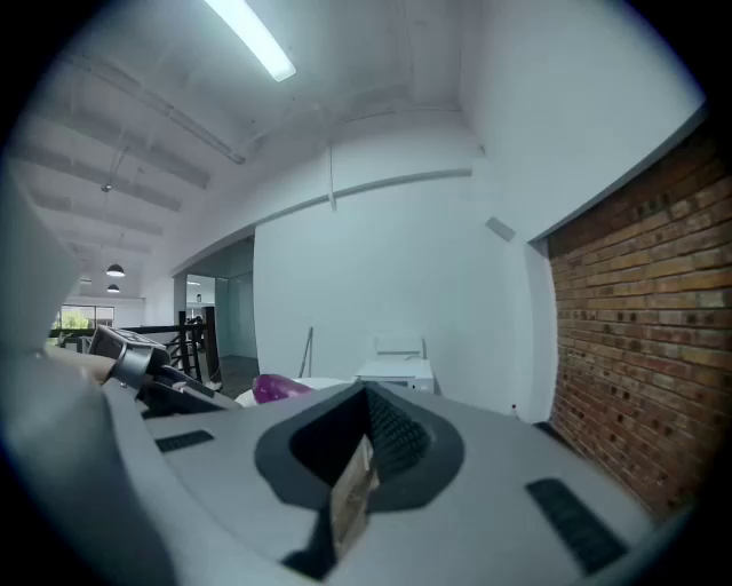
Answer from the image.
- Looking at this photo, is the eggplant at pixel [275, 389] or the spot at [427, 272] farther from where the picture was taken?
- The spot at [427, 272].
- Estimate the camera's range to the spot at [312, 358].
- Roughly 142.6 cm.
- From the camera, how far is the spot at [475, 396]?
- Roughly 106.2 cm.
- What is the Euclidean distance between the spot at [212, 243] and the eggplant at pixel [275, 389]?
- Roughly 280.3 cm.
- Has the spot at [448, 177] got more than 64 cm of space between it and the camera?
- Yes.
